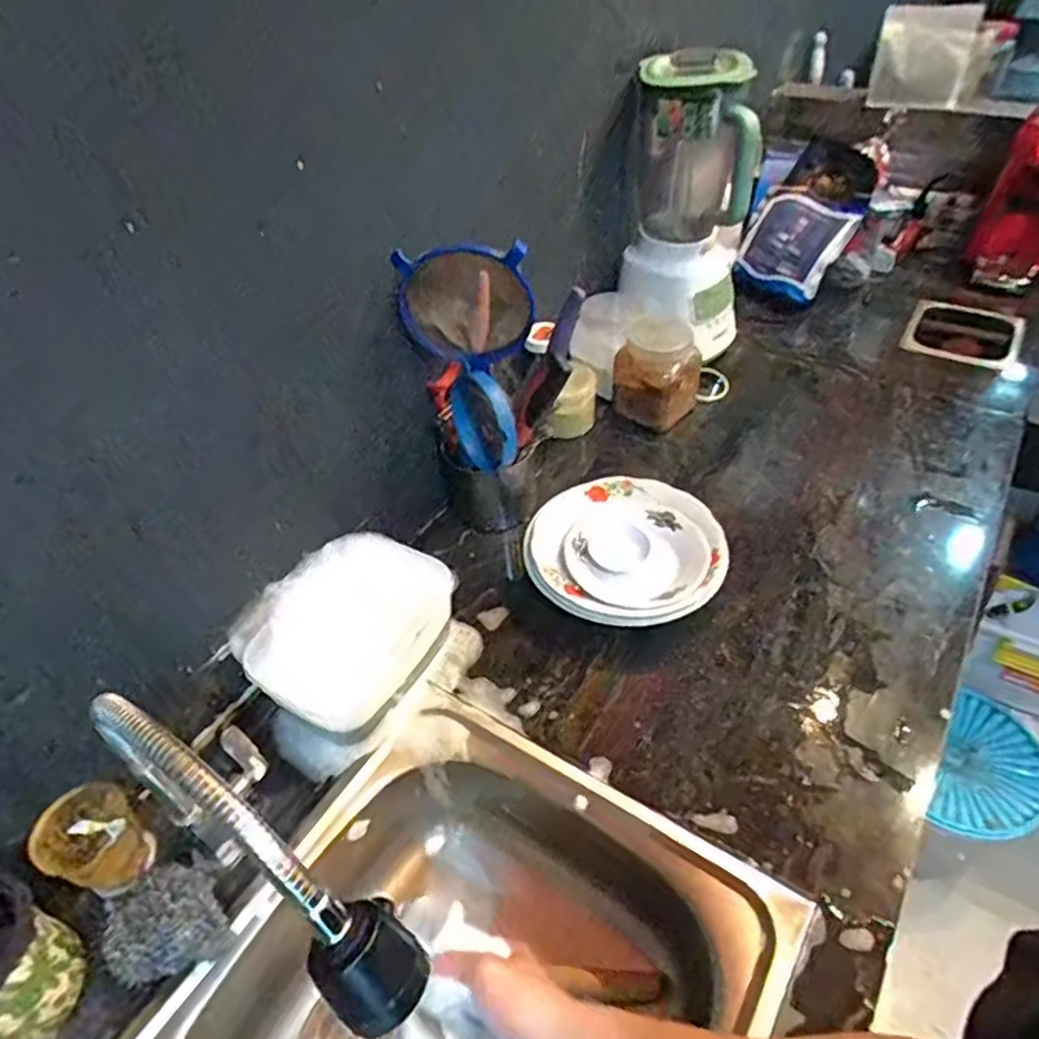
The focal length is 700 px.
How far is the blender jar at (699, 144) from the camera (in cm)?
90.4
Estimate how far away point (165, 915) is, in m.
0.534
